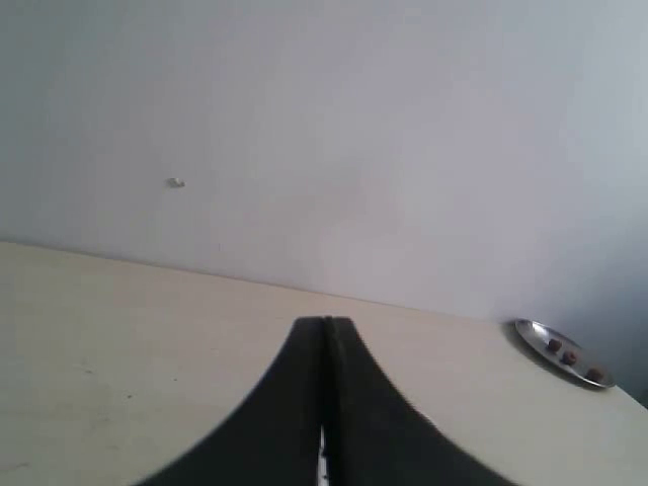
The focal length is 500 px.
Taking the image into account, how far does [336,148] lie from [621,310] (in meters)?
0.739

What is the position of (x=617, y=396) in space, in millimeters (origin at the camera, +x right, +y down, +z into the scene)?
(531, 317, 906)

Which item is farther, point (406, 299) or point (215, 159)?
point (406, 299)

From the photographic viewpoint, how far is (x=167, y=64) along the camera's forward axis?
0.589 m

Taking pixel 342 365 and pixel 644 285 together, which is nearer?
pixel 342 365

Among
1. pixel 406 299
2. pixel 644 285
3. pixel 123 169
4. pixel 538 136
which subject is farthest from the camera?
pixel 644 285

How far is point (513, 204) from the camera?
84.0cm

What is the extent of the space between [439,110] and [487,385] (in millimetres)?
414

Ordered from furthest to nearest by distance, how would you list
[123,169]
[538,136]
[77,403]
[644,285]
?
[644,285] > [538,136] > [123,169] > [77,403]

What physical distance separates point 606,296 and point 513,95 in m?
0.509

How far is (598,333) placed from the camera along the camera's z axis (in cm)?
105.0

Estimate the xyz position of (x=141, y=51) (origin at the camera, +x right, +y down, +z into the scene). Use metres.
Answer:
(-0.207, -0.193, 0.574)

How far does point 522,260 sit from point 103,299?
697 mm

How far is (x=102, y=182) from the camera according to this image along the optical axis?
0.625 m

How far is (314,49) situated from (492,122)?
305 millimetres

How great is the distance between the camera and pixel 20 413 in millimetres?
398

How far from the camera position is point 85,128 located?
0.592 meters

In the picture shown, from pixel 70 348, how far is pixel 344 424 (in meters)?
0.493

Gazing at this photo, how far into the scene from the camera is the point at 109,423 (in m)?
0.422

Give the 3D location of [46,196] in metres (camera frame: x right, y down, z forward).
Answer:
(-0.336, -0.028, 0.613)

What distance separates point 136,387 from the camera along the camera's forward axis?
1.551 feet

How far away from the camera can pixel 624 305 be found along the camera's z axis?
1.032m

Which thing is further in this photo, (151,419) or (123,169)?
(123,169)
